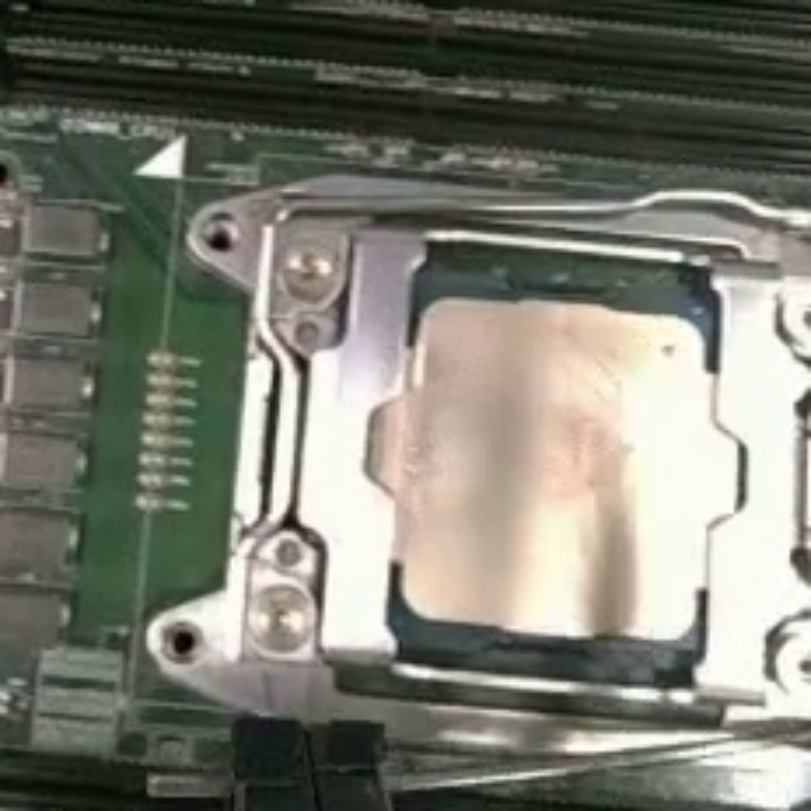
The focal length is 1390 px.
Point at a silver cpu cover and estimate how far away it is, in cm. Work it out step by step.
Location: (554, 470)
Edges: (527, 750), (552, 201)
Size in the image = sqrt((552 - 527)**2 + (750 - 201)**2) = 550 px
Physical size ~ 7.4 cm
Distance = focal length * physical size / size in the image = 1390 * 7.4 / 550 = 18.7 cm
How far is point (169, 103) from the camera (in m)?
0.196
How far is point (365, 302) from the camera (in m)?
0.187
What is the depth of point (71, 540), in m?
0.187
